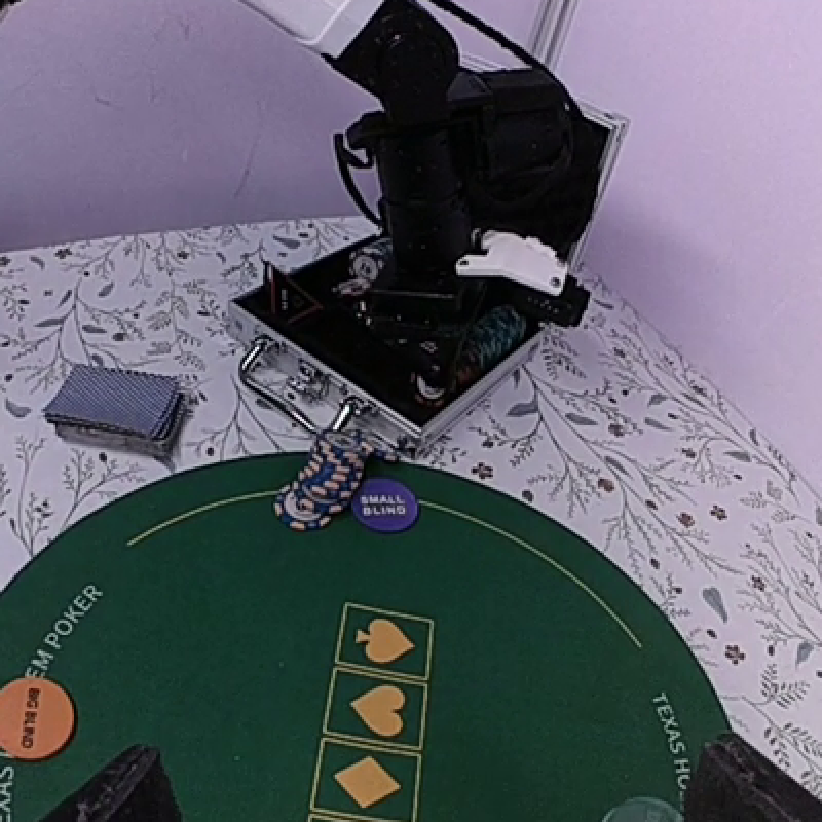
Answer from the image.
If the purple disc at (x=385, y=506) should be pushed toward the orange big blind disc at (x=33, y=716), do the fingers go on its right or left side in the camera image?
right
To drag the orange big blind disc at (x=33, y=716) toward the middle of the image, which side of it do you hold, left or right?
right
Would the purple disc at (x=385, y=506) need a longer hook than the orange big blind disc at (x=33, y=716) to pull it in to the camera?
yes
